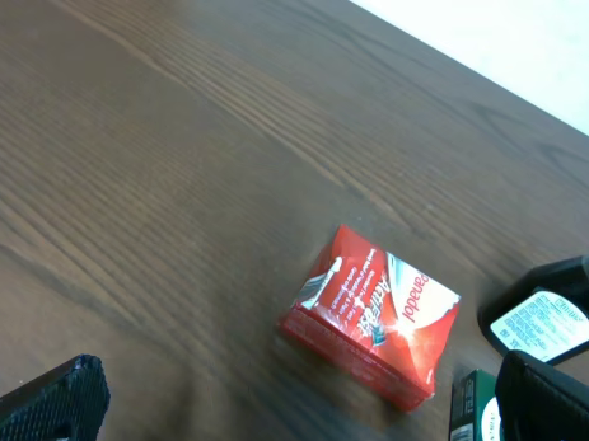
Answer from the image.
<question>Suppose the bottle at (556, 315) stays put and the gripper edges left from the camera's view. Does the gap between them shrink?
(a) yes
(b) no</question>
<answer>b</answer>
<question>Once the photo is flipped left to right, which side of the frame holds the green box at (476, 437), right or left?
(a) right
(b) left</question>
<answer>b</answer>
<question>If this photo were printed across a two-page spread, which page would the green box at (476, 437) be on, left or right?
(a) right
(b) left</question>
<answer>a</answer>
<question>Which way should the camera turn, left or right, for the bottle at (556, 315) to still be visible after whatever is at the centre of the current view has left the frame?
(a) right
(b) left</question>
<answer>a</answer>
